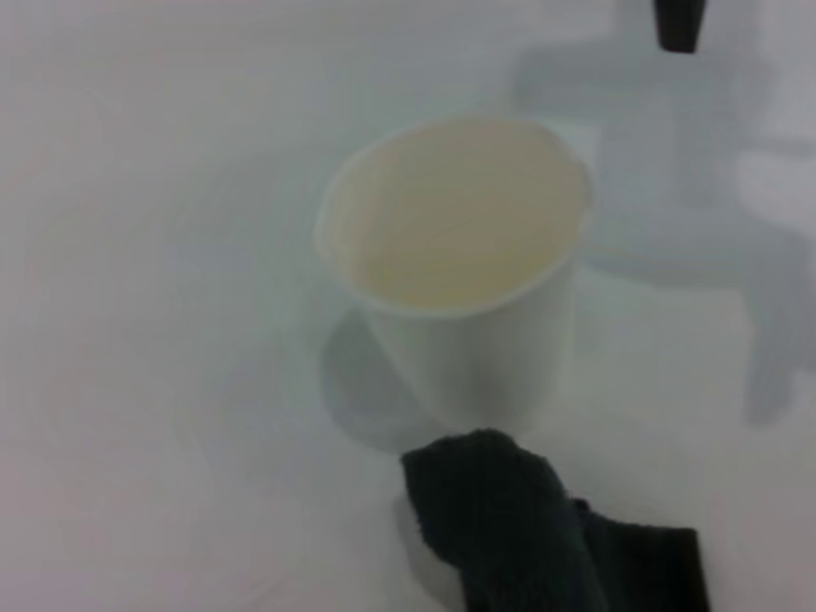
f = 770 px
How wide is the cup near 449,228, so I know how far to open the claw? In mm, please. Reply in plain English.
The physical width of the cup near 449,228 comes out to 64 mm.
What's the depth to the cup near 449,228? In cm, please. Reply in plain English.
The cup near 449,228 lies at roughly 24.0 cm from the camera.
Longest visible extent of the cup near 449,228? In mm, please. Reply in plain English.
The real-world length of the cup near 449,228 comes to approximately 90 mm.
